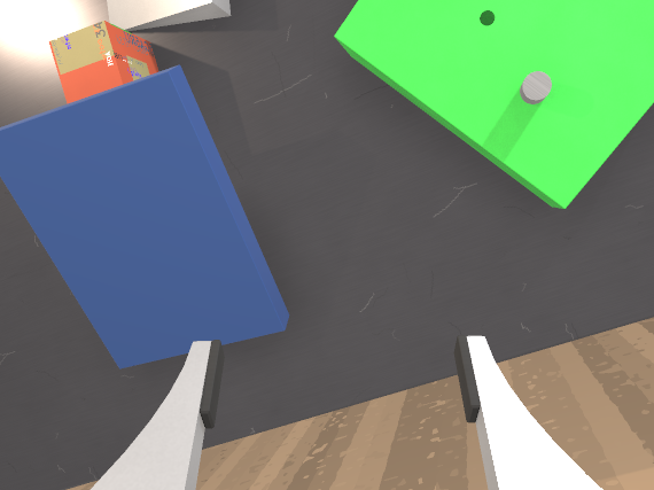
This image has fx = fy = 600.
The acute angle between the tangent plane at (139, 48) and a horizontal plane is 90°.
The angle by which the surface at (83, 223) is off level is 22°.
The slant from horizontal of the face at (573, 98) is 0°.
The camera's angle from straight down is 14°.
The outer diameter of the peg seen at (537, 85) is 15 millimeters.
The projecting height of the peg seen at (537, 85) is 16 millimeters.
